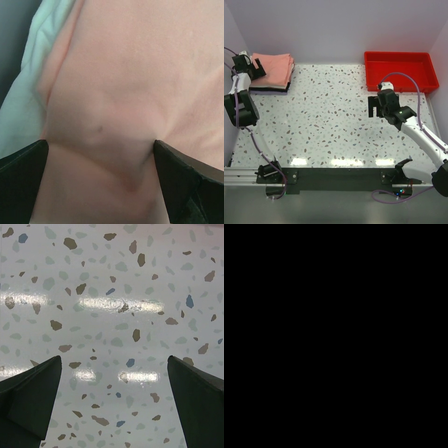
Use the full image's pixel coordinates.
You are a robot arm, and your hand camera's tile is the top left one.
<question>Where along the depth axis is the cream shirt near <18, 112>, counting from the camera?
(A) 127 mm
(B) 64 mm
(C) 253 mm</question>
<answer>(A)</answer>
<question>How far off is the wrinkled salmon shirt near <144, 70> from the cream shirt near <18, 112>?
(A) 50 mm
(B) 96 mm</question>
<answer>(B)</answer>
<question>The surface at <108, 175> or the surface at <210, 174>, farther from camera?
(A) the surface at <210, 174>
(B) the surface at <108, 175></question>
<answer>(B)</answer>
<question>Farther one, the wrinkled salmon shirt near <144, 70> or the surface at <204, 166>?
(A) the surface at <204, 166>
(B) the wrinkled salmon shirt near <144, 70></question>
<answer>(B)</answer>
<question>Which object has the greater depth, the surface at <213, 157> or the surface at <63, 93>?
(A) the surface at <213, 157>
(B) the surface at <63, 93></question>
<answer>(A)</answer>
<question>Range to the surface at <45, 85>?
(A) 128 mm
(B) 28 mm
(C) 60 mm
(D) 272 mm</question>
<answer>(A)</answer>
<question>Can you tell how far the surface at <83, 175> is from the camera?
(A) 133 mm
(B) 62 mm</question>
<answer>(A)</answer>
